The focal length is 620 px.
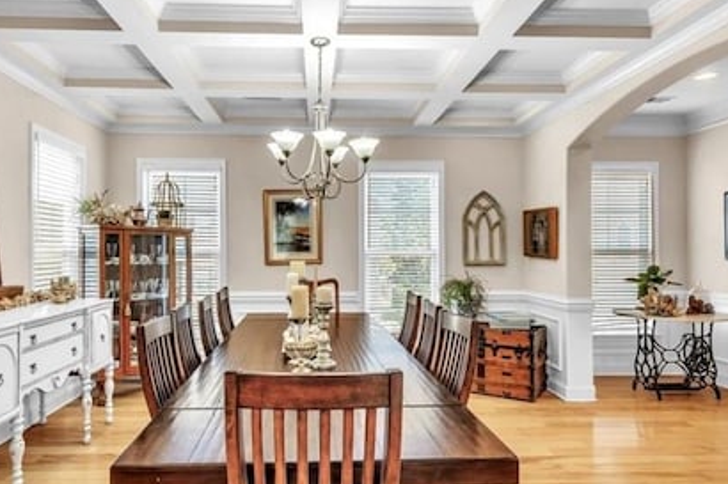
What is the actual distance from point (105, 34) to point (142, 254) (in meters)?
2.15

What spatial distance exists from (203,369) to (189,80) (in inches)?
106

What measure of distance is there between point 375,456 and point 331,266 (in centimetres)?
484

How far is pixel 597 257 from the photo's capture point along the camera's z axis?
21.3ft

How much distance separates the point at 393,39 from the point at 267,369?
2.20 metres

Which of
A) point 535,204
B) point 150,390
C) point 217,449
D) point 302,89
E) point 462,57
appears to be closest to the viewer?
point 217,449

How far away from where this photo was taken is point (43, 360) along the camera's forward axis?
3306 mm

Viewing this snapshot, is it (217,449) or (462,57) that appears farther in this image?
(462,57)

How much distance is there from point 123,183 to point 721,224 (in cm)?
582

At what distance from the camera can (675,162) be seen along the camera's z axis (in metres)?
6.52

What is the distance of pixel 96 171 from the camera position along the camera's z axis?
19.3 feet

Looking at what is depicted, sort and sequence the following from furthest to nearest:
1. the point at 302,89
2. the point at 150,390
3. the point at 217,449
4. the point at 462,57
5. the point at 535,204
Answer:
1. the point at 535,204
2. the point at 302,89
3. the point at 462,57
4. the point at 150,390
5. the point at 217,449

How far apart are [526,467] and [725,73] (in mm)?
3372

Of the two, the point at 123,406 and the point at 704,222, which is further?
the point at 704,222

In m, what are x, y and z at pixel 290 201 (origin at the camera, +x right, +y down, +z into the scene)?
(-0.76, -0.42, 6.32)

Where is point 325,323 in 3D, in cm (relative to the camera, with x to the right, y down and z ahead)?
(-23, 48, 359)

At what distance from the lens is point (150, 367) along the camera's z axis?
7.25ft

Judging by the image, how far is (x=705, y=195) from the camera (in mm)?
6221

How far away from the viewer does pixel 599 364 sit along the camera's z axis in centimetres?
649

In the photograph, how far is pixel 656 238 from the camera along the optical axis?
650 centimetres

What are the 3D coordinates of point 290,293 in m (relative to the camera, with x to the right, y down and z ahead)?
(-0.31, 0.22, 2.59)

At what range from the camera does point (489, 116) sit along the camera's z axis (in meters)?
6.36

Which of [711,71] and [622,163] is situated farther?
[622,163]
